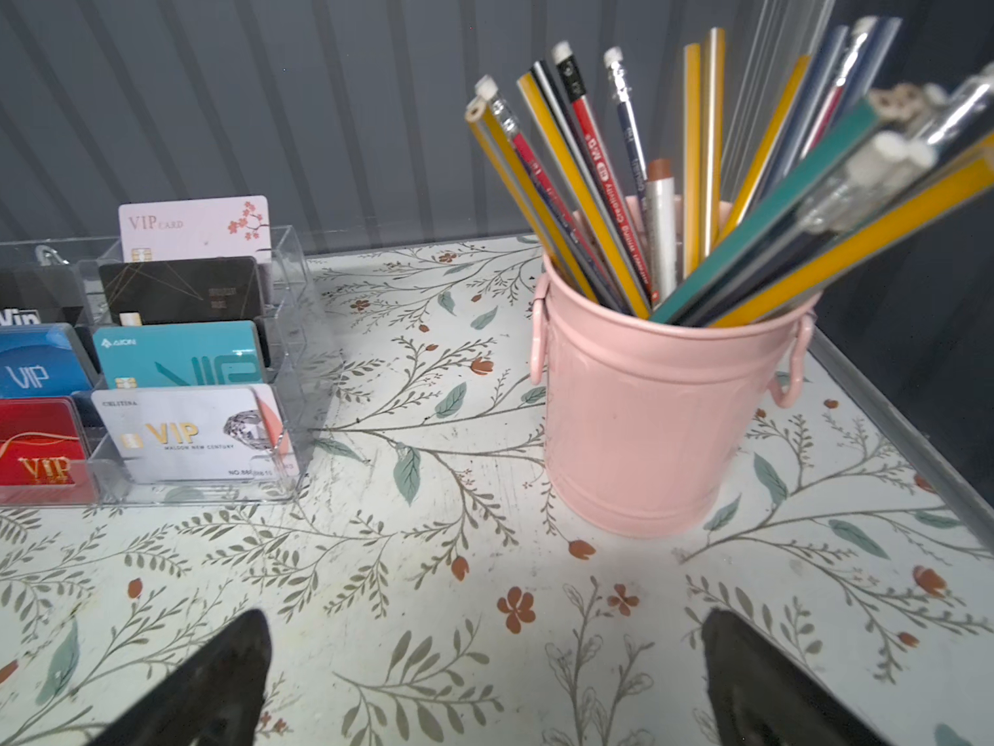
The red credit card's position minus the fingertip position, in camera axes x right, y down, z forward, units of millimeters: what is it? (-256, -19, 141)
